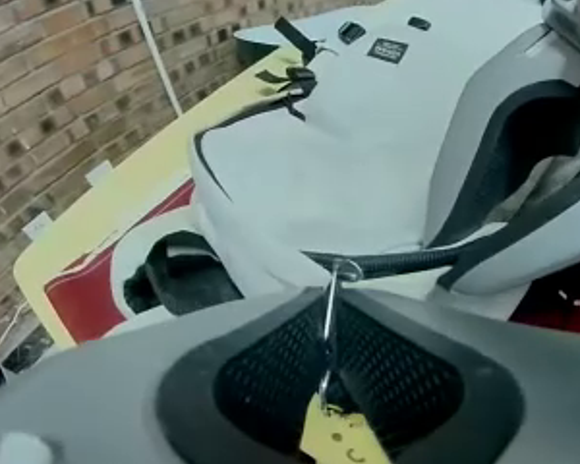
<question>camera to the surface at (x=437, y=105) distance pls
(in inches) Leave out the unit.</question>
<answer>9.0</answer>
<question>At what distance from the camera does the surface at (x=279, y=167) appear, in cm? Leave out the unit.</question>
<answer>23.9</answer>
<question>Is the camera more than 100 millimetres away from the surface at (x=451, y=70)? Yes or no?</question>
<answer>Yes.</answer>
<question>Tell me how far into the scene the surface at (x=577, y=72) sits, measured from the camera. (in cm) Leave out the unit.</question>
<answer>6.6</answer>
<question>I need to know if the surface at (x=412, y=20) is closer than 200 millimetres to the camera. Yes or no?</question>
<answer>No.</answer>
